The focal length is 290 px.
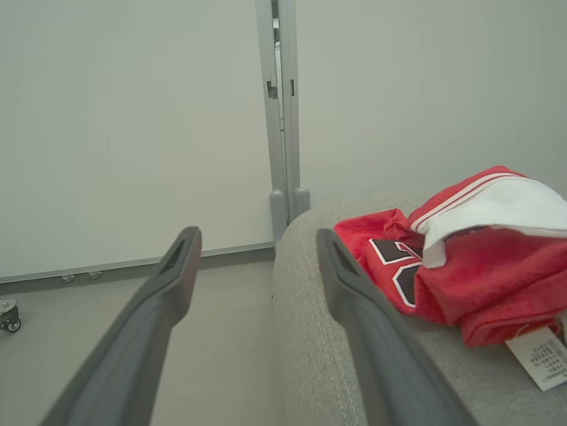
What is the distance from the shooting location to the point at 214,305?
732 millimetres

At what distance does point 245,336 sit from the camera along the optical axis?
64.1 centimetres

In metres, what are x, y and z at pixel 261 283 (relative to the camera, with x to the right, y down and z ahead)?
(-0.060, 0.192, 0.792)

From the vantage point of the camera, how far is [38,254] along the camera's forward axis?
28.47 inches

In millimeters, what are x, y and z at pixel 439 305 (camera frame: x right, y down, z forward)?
(104, 62, 207)

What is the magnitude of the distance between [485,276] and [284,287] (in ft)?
0.75

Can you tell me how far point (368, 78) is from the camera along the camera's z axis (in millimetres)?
675

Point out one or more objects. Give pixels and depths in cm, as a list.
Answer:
- seat [319,331]: 27.0 cm
- grey post [283,119]: 68.8 cm

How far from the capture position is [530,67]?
0.72 meters

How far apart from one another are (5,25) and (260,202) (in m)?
0.67

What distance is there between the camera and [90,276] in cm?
84.6

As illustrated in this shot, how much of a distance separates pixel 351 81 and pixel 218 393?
709 millimetres

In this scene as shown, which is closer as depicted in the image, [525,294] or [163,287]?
[163,287]

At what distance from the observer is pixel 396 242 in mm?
273

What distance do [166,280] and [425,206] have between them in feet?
0.81

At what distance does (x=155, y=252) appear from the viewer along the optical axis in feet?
2.57

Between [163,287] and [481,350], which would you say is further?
[481,350]

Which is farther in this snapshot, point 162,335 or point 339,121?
point 339,121
